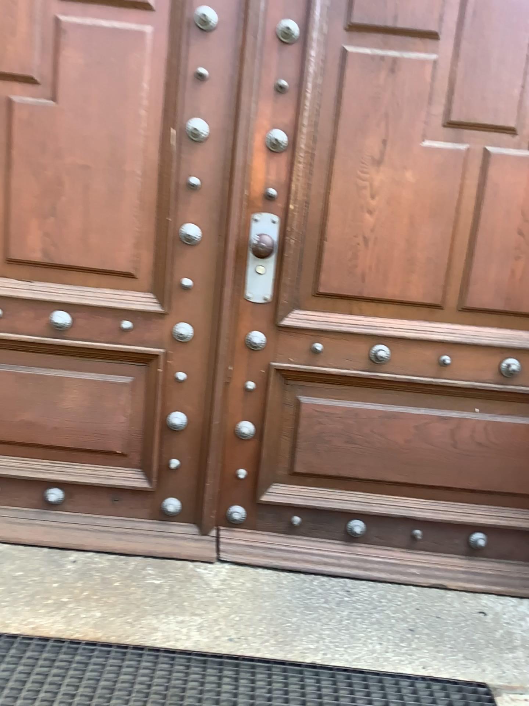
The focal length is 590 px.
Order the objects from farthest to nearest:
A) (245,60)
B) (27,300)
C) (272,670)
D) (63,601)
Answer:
1. (27,300)
2. (245,60)
3. (63,601)
4. (272,670)

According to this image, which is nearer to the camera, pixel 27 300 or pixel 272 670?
pixel 272 670

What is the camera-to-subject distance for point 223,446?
192 cm

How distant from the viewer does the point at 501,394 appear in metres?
1.88

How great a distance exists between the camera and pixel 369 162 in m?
1.79

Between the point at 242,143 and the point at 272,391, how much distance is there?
78 centimetres

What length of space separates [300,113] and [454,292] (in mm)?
727

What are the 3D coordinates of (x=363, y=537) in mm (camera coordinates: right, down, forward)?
(336, 645, 1968)

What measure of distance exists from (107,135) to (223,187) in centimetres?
38

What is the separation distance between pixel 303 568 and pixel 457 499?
0.56 meters

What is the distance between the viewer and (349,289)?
1.86 meters

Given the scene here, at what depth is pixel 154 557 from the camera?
1.89m

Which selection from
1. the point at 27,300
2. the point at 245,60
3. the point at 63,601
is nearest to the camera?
the point at 63,601

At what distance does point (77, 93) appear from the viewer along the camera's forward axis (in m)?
1.77

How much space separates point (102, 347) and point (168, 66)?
2.90 ft

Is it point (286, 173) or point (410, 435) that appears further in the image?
point (410, 435)

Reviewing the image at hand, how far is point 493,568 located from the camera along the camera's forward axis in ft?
6.35

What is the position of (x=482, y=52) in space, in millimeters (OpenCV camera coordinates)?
(643, -860, 1726)

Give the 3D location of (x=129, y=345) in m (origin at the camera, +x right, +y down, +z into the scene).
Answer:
(-0.43, 0.00, 1.88)

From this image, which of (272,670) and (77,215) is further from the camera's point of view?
(77,215)

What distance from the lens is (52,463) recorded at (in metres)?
1.96

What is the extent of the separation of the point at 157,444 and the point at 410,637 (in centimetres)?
96

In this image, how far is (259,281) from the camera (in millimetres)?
1848
